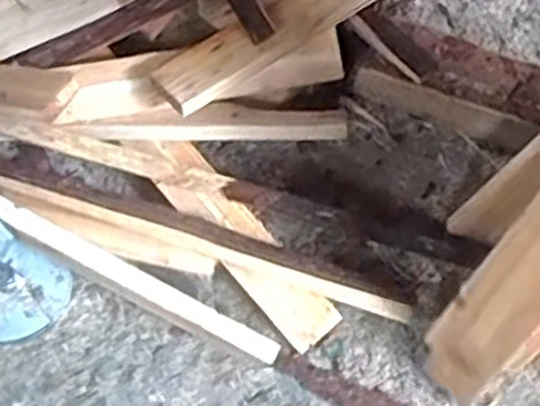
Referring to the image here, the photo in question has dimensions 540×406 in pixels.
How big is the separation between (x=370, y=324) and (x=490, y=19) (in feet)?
1.23

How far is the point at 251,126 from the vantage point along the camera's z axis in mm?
724

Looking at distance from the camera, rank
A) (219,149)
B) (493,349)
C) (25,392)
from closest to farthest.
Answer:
1. (493,349)
2. (25,392)
3. (219,149)

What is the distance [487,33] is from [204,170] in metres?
0.37

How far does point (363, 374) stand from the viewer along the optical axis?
0.71 meters

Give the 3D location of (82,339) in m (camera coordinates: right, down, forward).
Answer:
(-0.173, 0.125, 0.721)

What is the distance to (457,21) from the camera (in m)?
0.86

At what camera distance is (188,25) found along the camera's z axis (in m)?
0.80

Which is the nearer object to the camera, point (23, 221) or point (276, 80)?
point (23, 221)

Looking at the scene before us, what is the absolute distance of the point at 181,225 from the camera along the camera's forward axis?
2.268ft

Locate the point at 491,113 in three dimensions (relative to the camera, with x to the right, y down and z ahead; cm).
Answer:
(21.4, -8.6, 74.9)

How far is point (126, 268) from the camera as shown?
667 millimetres

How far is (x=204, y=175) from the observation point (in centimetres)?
69.9

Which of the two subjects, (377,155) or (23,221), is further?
(377,155)

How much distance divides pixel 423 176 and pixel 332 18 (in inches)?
7.15

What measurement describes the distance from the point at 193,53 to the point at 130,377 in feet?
0.98

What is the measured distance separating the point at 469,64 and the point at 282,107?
19.0 cm

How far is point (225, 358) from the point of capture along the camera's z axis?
0.71 meters

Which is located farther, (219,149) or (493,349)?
(219,149)

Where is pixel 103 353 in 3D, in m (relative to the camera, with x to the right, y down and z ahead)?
(-0.153, 0.138, 0.717)

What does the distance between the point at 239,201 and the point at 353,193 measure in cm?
12.7

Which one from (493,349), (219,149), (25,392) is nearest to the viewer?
(493,349)

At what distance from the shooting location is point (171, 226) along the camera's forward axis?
2.251 ft
